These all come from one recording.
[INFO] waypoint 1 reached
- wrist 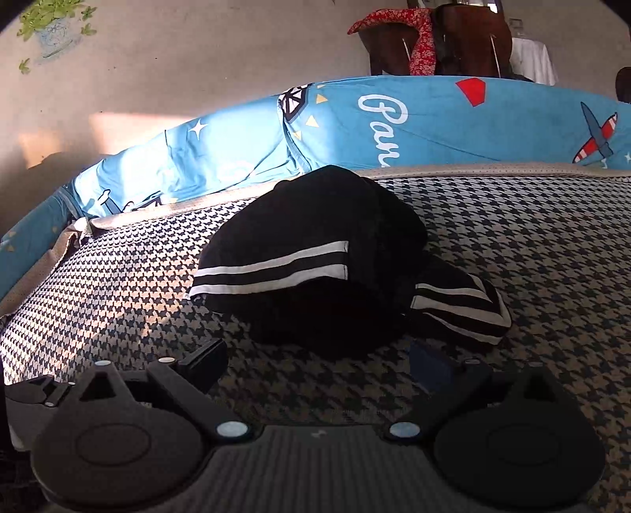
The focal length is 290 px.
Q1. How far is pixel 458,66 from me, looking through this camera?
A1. Measured from the camera, pixel 458,66 is 35.7 inches away.

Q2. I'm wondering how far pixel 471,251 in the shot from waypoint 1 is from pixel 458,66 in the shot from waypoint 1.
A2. As the crow flies, pixel 458,66 in the shot from waypoint 1 to pixel 471,251 in the shot from waypoint 1 is 44.4 inches.

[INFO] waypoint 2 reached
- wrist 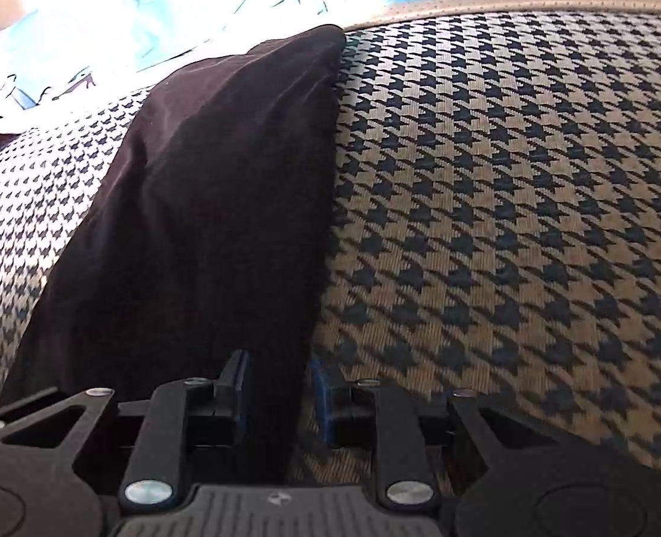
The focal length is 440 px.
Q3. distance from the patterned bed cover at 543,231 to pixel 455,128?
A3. Straight-line distance, the patterned bed cover at 543,231 to pixel 455,128: 4.1 inches.

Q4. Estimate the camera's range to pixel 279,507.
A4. In camera coordinates, pixel 279,507 has a depth of 2.1 inches.

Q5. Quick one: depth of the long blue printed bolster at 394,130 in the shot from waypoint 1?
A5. The depth at the long blue printed bolster at 394,130 in the shot from waypoint 1 is 17.8 inches.

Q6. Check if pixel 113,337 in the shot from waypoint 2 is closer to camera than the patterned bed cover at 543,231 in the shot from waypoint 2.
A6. No

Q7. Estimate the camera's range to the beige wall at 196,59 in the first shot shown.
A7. Looking through the camera, the beige wall at 196,59 in the first shot shown is about 33.4 inches away.

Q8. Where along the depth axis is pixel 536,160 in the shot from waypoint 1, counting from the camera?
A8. The z-distance from the camera to pixel 536,160 in the shot from waypoint 1 is 16.0 inches.

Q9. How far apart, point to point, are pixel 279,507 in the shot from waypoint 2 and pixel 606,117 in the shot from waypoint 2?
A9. Taking depth into account, pixel 279,507 in the shot from waypoint 2 and pixel 606,117 in the shot from waypoint 2 are 11.9 inches apart.

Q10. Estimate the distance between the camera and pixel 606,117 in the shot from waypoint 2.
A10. From the look of it, pixel 606,117 in the shot from waypoint 2 is 9.7 inches from the camera.

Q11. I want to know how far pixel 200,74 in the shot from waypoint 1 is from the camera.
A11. Pixel 200,74 in the shot from waypoint 1 appears at a camera distance of 35.0 inches.

